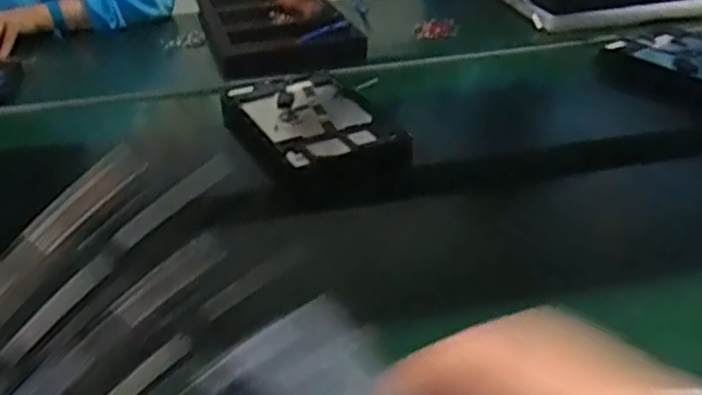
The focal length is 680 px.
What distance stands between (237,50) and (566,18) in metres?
0.53

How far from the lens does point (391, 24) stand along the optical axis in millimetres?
1515

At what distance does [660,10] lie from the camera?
1132 millimetres

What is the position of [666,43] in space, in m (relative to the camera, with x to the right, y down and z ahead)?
(0.457, -0.223, 0.997)

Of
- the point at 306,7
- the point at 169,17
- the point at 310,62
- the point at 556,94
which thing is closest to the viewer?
the point at 306,7

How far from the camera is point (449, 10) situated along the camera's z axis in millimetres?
1430

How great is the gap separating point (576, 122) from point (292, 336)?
1.34 meters

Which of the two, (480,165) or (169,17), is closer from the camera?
(480,165)

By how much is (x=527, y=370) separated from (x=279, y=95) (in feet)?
2.55

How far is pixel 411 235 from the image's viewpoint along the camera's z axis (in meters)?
0.78

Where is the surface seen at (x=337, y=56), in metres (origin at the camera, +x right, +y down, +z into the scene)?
(-0.021, -0.220, 1.064)

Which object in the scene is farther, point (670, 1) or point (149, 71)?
point (149, 71)

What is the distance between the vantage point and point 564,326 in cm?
14.0

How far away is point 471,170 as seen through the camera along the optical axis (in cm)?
78.2

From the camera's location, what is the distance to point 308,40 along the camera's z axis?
1059 mm

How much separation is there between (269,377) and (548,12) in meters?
1.08

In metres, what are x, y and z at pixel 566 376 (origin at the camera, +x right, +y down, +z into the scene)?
(0.043, 0.035, 0.135)

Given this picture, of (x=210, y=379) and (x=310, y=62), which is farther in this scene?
(x=310, y=62)

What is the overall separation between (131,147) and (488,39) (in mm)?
695

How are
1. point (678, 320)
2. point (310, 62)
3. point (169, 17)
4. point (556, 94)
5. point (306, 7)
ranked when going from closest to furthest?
point (678, 320), point (306, 7), point (310, 62), point (169, 17), point (556, 94)

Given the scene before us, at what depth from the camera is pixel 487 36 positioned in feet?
4.23

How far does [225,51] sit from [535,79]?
2.310 ft

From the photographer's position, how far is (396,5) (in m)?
1.52
